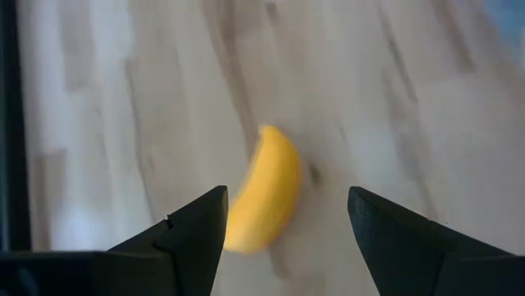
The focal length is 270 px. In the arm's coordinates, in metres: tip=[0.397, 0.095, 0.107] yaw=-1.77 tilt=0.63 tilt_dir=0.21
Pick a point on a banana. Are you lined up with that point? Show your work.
Banana: at (263, 208)
Where the gripper would land, going straight down: (315, 203)
Error right in the image ≈ -0.030 m
Error up in the image ≈ -0.004 m
Image right, in the arm's axes = (cos(yaw), sin(yaw)) = (cos(-1.77), sin(-1.77)) = (-0.198, -0.980)
Image up, in the arm's axes = (-sin(yaw), cos(yaw)) = (0.980, -0.198)
Move = error right × image right + error up × image up = -0.030 × (-0.198, -0.980) + (-0.004) × (0.980, -0.198) = (0.002, 0.030) m
New position = tip + move = (0.397, 0.095) + (0.002, 0.030) = (0.399, 0.125) m
Distance to move = √(0.002² + 0.030²) = 0.030 m
Lined up (within 0.02 m)? 0.030 ≥ 0.02, so no
